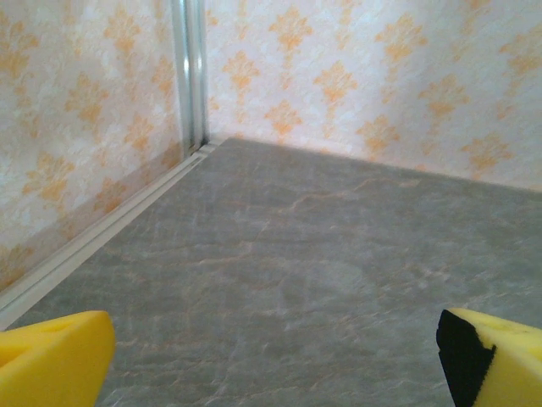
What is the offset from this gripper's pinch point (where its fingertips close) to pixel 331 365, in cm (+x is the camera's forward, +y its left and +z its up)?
(12.1, -4.1, -6.9)

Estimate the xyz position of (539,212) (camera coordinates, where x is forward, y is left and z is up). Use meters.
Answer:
(0.386, -0.320, -0.009)

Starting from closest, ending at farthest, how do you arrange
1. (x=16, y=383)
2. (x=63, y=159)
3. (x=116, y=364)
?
(x=16, y=383) < (x=116, y=364) < (x=63, y=159)

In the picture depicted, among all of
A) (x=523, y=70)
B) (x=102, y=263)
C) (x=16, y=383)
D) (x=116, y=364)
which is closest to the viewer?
(x=16, y=383)

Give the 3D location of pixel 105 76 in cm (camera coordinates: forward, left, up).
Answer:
(37.3, 18.2, 14.4)

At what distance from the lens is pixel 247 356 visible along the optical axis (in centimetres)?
21.7

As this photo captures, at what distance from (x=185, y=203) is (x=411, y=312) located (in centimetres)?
24.3

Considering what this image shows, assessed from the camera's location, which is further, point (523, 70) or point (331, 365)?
point (523, 70)

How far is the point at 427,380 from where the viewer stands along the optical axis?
0.21 m

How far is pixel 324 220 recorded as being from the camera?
0.35m

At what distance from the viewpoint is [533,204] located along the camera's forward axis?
1.314 feet

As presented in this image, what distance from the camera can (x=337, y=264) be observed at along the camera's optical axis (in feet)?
0.96

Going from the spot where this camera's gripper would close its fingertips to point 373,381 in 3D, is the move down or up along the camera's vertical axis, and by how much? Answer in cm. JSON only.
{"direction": "down", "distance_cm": 7.6}

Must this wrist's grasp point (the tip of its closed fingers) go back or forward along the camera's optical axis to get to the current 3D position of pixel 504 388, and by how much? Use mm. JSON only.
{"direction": "back", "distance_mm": 27}

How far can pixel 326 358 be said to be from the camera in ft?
0.72

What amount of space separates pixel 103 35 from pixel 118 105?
0.255 feet

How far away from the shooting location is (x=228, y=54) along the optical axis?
1.623 ft

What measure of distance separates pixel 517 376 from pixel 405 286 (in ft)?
0.74

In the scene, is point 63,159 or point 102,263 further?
point 63,159

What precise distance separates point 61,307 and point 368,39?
1.449ft

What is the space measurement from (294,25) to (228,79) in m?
0.13

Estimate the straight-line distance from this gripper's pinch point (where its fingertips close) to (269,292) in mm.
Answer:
174

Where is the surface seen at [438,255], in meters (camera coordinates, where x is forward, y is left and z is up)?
(0.311, -0.161, -0.048)

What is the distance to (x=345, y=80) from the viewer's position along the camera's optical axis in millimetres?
458

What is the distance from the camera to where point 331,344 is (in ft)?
0.74

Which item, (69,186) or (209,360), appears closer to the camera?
(209,360)

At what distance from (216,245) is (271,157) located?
0.21 metres
